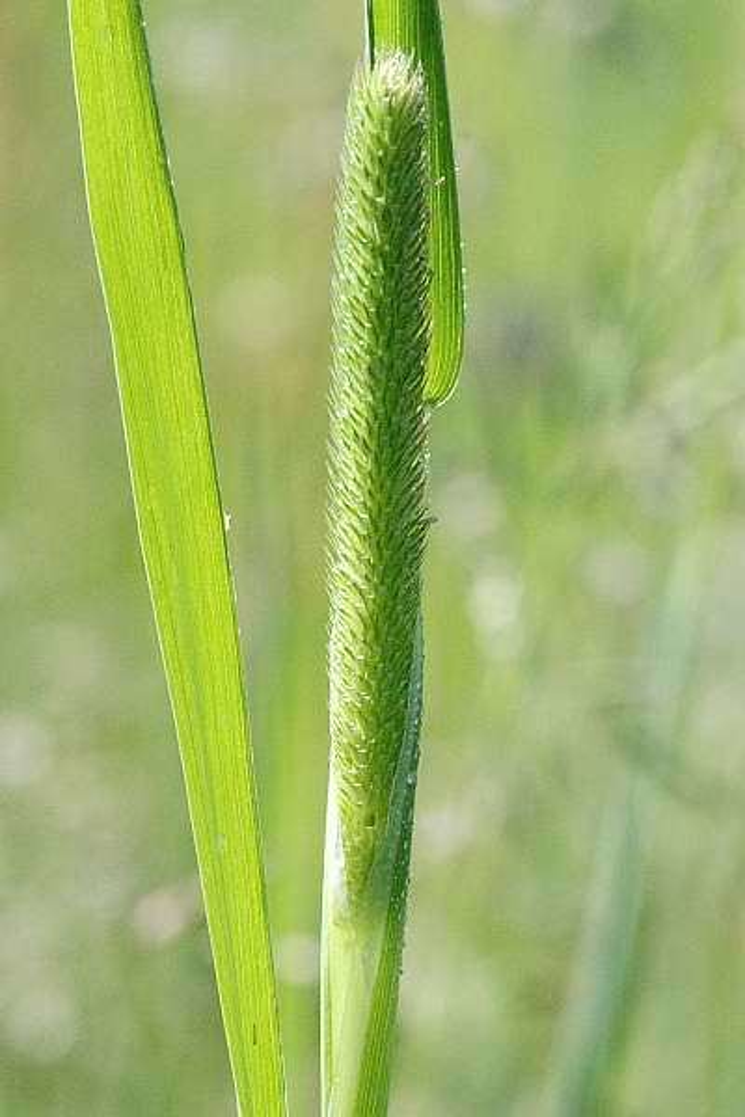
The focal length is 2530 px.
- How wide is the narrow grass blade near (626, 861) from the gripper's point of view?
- To fit around the narrow grass blade near (626, 861), the fingers should spread 0.5 centimetres.
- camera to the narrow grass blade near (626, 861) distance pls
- The camera is separated from the narrow grass blade near (626, 861) by 27.8 centimetres.
